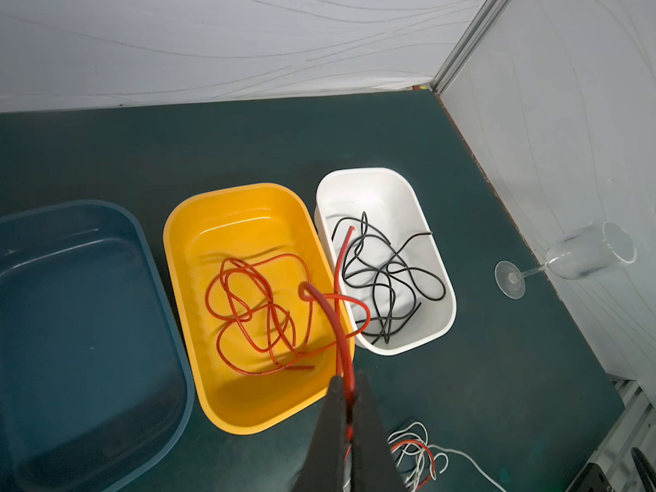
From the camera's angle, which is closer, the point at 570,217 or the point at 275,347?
the point at 275,347

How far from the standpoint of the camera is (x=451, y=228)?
50.4cm

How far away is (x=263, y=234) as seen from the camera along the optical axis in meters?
0.395

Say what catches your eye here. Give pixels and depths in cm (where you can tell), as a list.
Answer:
- red cable (333, 315)
- white bin (382, 191): 44.9 cm
- empty blue bin (62, 320): 30.6 cm
- yellow bin (250, 213): 39.0 cm

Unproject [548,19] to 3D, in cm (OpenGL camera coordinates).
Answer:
(38.8, 37.3, -44.7)

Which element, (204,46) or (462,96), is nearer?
(204,46)

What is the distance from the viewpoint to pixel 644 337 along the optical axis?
1.495 feet

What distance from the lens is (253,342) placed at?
34.6 centimetres

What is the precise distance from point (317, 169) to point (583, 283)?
55.8 centimetres

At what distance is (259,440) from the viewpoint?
31.6 centimetres

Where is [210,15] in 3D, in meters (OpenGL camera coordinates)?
(-0.152, 0.282, -0.361)

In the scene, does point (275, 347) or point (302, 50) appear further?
point (302, 50)

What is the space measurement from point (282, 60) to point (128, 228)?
1.094 feet

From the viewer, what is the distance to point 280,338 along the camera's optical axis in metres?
0.354

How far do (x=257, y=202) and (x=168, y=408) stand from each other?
0.780 feet

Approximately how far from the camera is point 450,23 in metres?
0.532

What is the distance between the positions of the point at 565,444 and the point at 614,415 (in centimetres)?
13.5

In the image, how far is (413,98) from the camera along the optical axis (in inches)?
23.99
